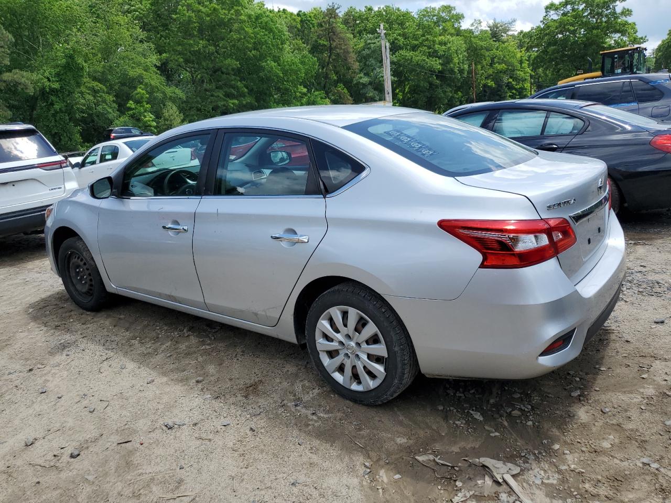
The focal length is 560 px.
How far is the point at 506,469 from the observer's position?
8.39 ft

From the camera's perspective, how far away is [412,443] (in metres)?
2.81

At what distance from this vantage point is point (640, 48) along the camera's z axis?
2492cm

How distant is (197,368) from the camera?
3.80 m

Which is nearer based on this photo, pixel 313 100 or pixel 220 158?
pixel 220 158

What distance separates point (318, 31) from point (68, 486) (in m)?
69.1

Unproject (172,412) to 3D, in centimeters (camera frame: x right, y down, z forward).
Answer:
(-95, 94, 328)

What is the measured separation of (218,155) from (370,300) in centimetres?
153

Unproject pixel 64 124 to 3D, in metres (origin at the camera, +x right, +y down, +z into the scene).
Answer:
(-15.56, -7.26, 32.22)

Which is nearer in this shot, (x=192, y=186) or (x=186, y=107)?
(x=192, y=186)

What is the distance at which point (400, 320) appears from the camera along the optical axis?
283cm

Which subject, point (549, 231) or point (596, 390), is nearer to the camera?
point (549, 231)

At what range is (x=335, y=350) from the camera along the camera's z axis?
3.16 meters

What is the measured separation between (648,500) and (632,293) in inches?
96.3

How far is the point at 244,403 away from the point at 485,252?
1.71 m

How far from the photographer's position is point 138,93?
1388 inches

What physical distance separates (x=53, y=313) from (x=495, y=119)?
17.8ft

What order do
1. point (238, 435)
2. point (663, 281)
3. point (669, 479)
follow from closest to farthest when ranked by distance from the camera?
1. point (669, 479)
2. point (238, 435)
3. point (663, 281)

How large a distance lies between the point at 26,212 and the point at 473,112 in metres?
5.99

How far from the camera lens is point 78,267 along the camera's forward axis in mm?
4980

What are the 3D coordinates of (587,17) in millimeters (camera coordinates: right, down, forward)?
(22101, -20584, 49281)

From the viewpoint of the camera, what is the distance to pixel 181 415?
324 cm

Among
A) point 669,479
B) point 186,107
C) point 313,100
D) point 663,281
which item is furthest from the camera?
point 313,100
